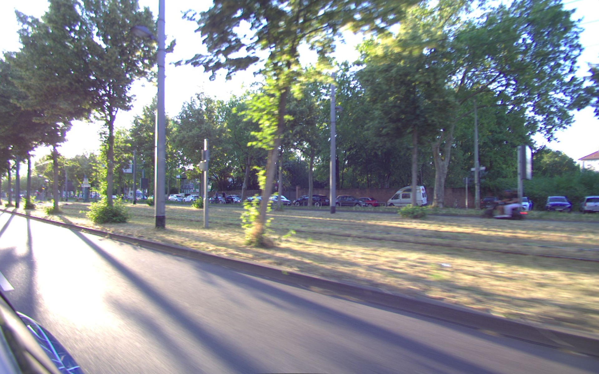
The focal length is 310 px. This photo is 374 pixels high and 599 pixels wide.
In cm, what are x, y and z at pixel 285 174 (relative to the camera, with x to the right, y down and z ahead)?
(-183, -236, 6482)

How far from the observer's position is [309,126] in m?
20.1

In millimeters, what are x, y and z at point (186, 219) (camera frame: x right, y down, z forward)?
(-5652, 1721, 16258)

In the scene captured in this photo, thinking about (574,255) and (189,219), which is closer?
(574,255)

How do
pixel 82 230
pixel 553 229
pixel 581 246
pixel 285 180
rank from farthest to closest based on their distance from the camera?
pixel 285 180 > pixel 82 230 > pixel 553 229 > pixel 581 246

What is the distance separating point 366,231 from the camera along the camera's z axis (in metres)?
10.8

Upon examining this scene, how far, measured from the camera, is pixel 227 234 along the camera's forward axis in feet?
32.6

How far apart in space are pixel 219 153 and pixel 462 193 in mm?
28642

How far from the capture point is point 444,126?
17.4 m

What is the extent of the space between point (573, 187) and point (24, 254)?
148ft

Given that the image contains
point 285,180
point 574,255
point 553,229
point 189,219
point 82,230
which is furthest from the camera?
point 285,180

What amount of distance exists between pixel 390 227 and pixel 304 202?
25.6 m

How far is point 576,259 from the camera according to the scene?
238 inches

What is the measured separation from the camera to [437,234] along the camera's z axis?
9.69 m

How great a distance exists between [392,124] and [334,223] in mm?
6012

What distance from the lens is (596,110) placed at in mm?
11658

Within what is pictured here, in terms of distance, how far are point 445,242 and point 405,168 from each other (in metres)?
42.7

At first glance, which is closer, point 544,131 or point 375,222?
point 375,222

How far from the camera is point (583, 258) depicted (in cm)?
616

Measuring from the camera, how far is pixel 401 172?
48274 mm

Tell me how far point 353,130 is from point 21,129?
86.3ft

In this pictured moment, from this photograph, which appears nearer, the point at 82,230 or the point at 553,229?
the point at 553,229

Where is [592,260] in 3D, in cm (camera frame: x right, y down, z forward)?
(564, 138, 590)
